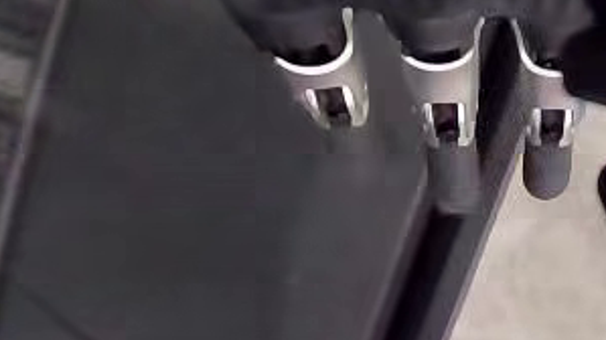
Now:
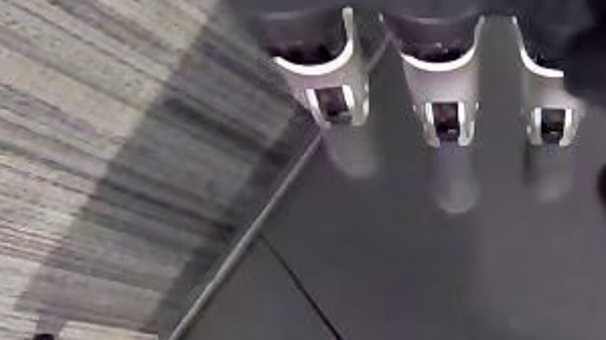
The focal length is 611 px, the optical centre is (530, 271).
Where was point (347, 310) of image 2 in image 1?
[120, 329]
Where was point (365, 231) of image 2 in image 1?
[110, 231]
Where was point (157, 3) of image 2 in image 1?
out of view
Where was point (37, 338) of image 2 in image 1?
out of view
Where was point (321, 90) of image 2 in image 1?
on the gripper
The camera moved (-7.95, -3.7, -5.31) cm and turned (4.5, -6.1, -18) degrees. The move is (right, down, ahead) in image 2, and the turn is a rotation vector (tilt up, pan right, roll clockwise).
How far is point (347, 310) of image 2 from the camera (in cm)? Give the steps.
In image 1: (120, 329)
Lens distortion: small
Without the rotation = (120, 329) rotated by (-4.5, 6.1, 18) degrees = (202, 259)
Parallax in x = 202 - 347 = -145 px
Pixels from centre = 202 - 530 = -328 px
Depth = (focal length * move right - pixels from centre * move ahead) / parallax = (611 * (-7.95) - (-328) * (-5.31)) / (-145) = (-4857.45 - 1741.68) / (-145) = -6599.13 / (-145) = 45.5 cm
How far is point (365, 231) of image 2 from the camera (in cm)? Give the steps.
In image 1: (110, 231)
Lens distortion: small
Without the rotation = (110, 231) rotated by (-4.5, 6.1, 18) degrees = (225, 170)
Parallax in x = 225 - 365 = -140 px
Pixels from centre = 225 - 530 = -305 px
Depth = (focal length * move right - pixels from centre * move ahead) / parallax = (611 * (-7.95) - (-305) * (-5.31)) / (-140) = (-4857.45 - 1619.55) / (-140) = -6477 / (-140) = 46.3 cm
